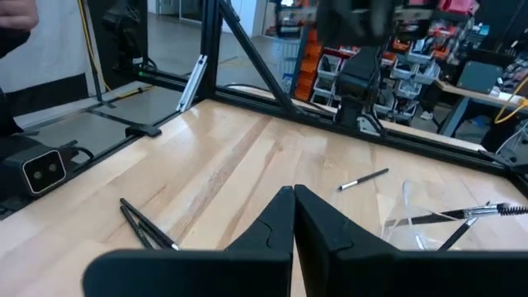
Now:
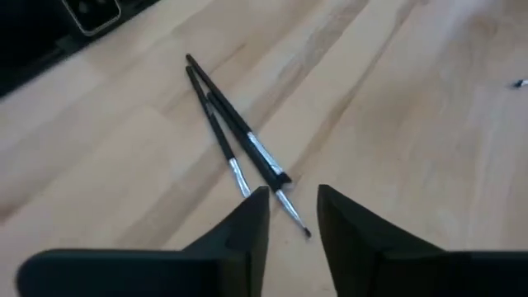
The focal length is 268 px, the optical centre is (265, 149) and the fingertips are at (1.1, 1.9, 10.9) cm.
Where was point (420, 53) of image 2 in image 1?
[282, 179]
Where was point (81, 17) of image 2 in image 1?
[33, 182]
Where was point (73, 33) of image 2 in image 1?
[21, 195]
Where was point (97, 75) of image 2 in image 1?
[40, 223]
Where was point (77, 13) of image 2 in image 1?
[32, 179]
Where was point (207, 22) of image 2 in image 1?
[136, 175]
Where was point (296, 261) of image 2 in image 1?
out of view
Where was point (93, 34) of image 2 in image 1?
[40, 193]
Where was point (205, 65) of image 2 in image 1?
[135, 204]
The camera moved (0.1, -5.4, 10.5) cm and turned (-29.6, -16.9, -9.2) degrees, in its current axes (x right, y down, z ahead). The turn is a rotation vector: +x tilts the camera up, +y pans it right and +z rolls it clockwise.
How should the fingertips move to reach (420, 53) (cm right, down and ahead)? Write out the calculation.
In image 1: (282, 179)
Lens distortion: small
Corrected for the turn = (282, 179) rotated by (29.6, 16.9, 9.2) degrees = (378, 41)
Parallax in x = 378 − 420 = -42 px
Pixels from centre = 378 − 265 = 113 px
Depth = (focal length × move right − pixels from centre × move ahead) ÷ parallax = (268 × 0.1 − 113 × 10.5) ÷ (-42) = (26.8 − 1186.5) ÷ (-42) = -1159.7 ÷ (-42) = 27.6 cm
Right of the camera ≈ 16.2 cm
Down from the camera ≈ -10.0 cm
From the fingertips = (right, down, depth) − fingertips = (16.2, -10.0, 27.6) − (1.1, 1.9, 10.9) = (15.1, -11.9, 16.7) cm
Between the fingers? no
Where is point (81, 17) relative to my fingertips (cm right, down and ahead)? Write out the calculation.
In image 1: (33, 182)
Lens distortion: small
Corrected for the turn = (33, 182) rotated by (29.6, 16.9, 9.2) degrees = (140, 14)
Parallax in x = 140 − 81 = 59 px
Pixels from centre = 140 − 265 = -125 px
Depth = (focal length × move right − pixels from centre × move ahead) ÷ parallax = (268 × 0.1 − (-125) × 10.5) ÷ 59 = (26.8 − (-1312.5)) ÷ 59 = 1339.3 ÷ 59 = 22.7 cm
Right of the camera ≈ -15.8 cm
Down from the camera ≈ -11.3 cm
From the fingertips = (right, down, depth) − fingertips = (-15.8, -11.3, 22.7) − (1.1, 1.9, 10.9) = (-16.9, -13.2, 11.8) cm
Between the fingers? no
